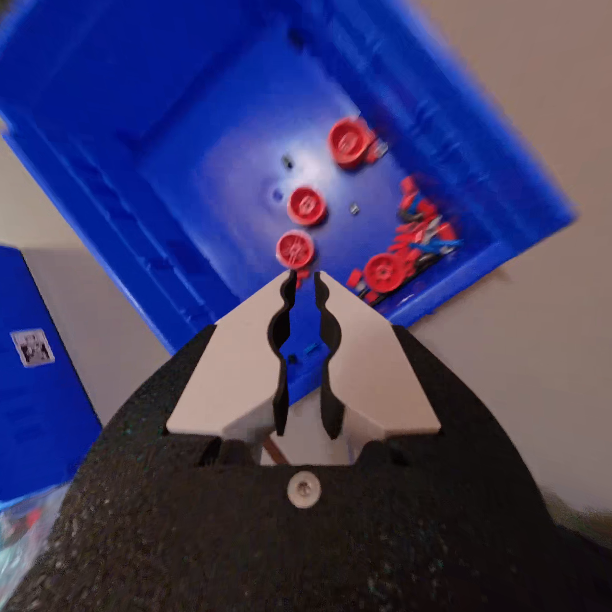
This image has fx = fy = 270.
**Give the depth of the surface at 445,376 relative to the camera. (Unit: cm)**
7.8

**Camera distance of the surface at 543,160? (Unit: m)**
0.206

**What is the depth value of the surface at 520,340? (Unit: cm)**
21.8

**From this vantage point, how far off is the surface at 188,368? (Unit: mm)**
80

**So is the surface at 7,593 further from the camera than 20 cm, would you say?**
yes

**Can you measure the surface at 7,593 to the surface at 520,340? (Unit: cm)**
57.5

